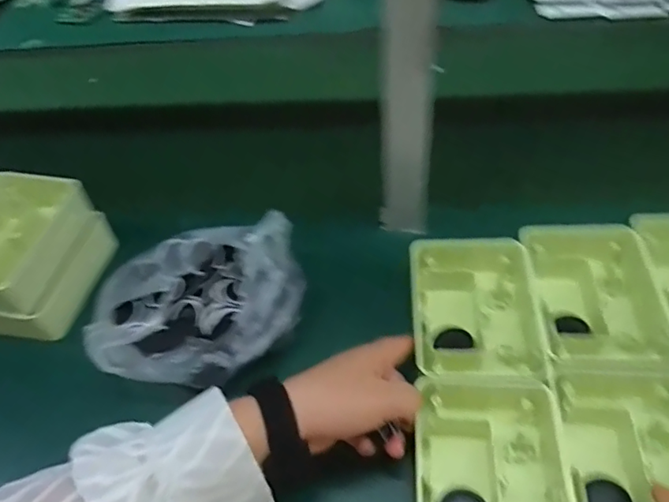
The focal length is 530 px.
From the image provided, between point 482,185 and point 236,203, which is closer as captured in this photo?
point 482,185

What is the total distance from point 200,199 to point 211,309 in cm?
30.8

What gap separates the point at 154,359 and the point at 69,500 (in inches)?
6.13

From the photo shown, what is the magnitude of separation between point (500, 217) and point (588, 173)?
11.9 centimetres

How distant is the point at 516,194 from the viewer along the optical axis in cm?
69.9

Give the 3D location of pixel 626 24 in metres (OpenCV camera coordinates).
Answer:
(0.457, -0.354, 0.844)

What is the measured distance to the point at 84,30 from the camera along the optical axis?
3.360ft

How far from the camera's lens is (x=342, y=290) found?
38.78 inches

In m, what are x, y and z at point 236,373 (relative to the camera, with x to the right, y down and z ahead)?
(-0.086, 0.108, 0.468)

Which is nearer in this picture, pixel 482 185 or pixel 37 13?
pixel 482 185

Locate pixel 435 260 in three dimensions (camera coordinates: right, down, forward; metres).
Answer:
(0.099, 0.010, 0.524)

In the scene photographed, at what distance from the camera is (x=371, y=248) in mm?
976

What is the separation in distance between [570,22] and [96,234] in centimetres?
78.2

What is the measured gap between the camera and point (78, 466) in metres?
0.325

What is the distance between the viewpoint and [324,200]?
3.021ft

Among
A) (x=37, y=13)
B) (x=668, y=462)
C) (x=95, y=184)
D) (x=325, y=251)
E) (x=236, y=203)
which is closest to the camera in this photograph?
(x=668, y=462)

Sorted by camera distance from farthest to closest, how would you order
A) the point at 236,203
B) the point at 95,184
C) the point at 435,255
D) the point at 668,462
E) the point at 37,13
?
the point at 37,13
the point at 236,203
the point at 95,184
the point at 435,255
the point at 668,462

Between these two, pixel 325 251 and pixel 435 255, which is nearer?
pixel 435 255

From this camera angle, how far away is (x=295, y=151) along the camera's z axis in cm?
86.0

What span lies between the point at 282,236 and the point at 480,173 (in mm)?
331

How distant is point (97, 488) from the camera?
0.312m

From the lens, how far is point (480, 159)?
70.7 centimetres

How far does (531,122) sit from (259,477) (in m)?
0.558
